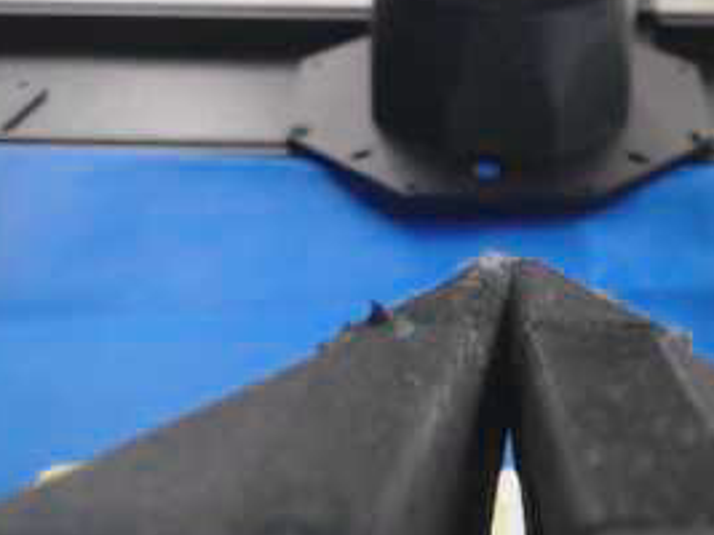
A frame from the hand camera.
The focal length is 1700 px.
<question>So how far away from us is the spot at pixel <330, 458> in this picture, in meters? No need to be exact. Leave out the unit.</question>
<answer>0.09</answer>
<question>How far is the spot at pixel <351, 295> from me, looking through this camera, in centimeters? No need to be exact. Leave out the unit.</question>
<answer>70</answer>
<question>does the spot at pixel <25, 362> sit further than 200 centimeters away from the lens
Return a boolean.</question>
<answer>false</answer>
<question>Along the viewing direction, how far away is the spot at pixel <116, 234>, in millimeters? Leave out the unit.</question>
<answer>748</answer>
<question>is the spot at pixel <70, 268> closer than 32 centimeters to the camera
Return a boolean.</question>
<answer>false</answer>
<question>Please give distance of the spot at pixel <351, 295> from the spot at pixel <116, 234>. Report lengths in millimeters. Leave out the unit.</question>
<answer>115</answer>
